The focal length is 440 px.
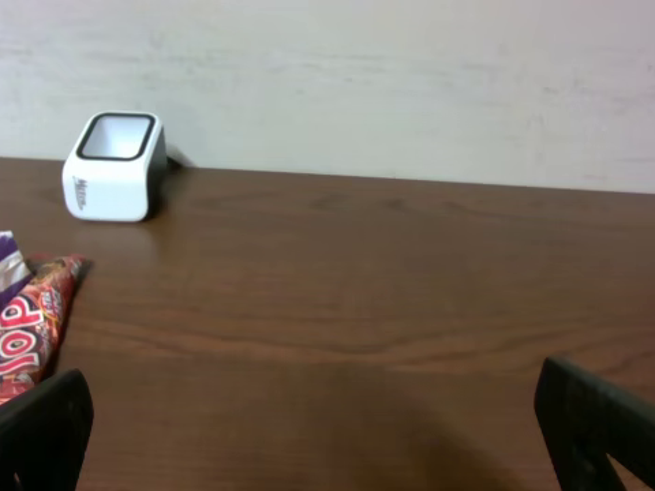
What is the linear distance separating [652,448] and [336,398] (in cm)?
23.9

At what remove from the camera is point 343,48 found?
53.1cm

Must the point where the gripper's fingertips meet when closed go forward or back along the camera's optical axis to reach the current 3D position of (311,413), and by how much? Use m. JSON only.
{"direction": "forward", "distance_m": 0.187}

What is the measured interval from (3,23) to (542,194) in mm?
714

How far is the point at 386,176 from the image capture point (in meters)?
0.62

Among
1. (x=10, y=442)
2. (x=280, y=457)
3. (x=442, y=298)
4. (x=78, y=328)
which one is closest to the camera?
(x=10, y=442)

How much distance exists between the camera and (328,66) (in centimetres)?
54.1

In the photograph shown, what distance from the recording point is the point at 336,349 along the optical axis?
0.33m

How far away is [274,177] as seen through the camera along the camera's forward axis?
59.3cm

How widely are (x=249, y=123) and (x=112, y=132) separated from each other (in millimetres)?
171

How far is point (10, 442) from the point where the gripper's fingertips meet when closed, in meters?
0.05

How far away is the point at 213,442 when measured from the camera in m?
0.26

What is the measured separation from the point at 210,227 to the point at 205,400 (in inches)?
9.00

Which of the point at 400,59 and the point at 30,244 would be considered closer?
the point at 30,244

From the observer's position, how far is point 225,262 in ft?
1.37

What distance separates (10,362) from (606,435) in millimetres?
318

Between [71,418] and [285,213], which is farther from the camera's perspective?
[285,213]

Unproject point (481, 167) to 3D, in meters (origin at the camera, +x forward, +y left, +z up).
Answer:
(0.613, -0.208, 0.107)

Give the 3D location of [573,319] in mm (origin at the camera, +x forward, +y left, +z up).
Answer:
(383, -208, -63)

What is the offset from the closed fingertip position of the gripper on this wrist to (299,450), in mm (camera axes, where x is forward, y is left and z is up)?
(164, 11, -86)

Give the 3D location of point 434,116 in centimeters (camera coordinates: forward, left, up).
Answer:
(57.6, -13.7, 16.6)

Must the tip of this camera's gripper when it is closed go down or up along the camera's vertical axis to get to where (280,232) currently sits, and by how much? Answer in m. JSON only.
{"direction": "up", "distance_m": 0.048}

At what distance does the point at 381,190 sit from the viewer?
580 mm

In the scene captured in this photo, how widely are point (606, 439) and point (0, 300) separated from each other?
0.37 m

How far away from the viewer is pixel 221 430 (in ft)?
0.87

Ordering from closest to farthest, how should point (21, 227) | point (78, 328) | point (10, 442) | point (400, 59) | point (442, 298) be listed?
1. point (10, 442)
2. point (78, 328)
3. point (442, 298)
4. point (21, 227)
5. point (400, 59)

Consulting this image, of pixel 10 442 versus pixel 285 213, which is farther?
pixel 285 213
